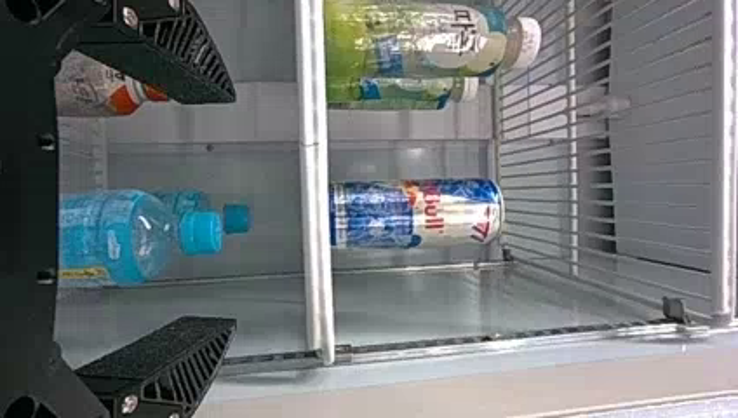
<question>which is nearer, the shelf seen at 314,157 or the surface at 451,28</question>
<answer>the shelf seen at 314,157</answer>
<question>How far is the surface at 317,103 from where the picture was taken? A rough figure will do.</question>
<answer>22 centimetres</answer>
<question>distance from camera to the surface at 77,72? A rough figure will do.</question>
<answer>34 centimetres</answer>
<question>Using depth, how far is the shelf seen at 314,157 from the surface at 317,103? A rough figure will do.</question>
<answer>3 centimetres</answer>
